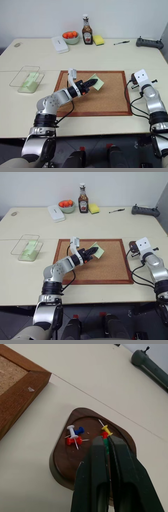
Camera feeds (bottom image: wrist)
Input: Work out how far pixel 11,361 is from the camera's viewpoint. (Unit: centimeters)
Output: Maybe 16.4cm.
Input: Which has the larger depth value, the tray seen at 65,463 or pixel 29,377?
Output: Pixel 29,377 is the farther one.
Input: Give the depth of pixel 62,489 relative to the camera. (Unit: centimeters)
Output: Maybe 12.0cm.
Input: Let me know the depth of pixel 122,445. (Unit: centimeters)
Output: It's 7.5cm away.
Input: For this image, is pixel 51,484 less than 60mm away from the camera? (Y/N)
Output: N
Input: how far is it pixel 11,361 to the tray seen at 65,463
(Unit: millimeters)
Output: roughly 135mm
